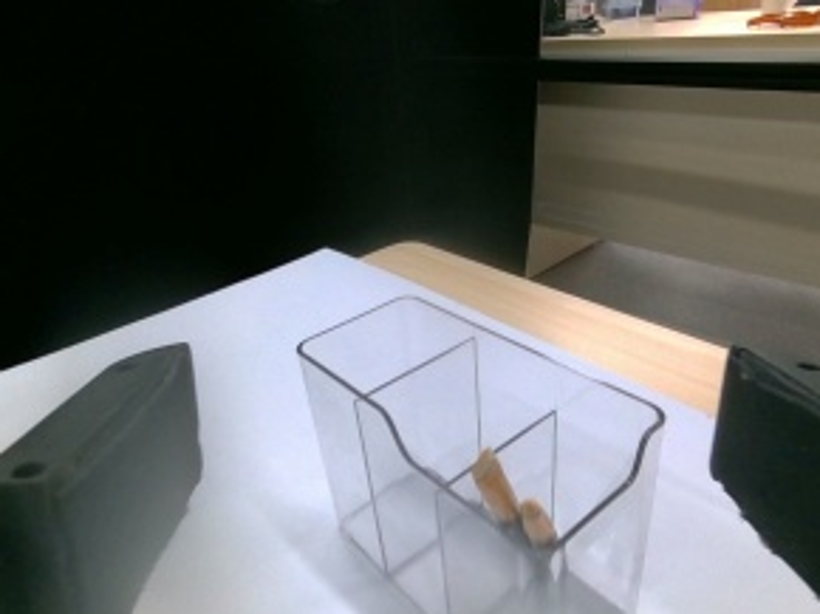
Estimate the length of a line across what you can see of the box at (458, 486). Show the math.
Physical span ≈ 13.4 cm
Opposite edges: (314, 421), (641, 569)
Apparent span = sqrt((641 - 314)^2 + (569 - 421)^2) = 359 px
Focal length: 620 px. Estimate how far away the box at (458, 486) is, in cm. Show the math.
Depth = focal length * physical span / apparent span = 620 * 13.4 / 359 = 23.1 cm
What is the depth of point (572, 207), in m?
1.585
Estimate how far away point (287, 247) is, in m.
1.007
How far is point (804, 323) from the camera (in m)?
1.515
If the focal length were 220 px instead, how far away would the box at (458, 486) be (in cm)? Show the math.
Depth = focal length * physical span / apparent span = 220 * 13.4 / 359 = 8.2 cm
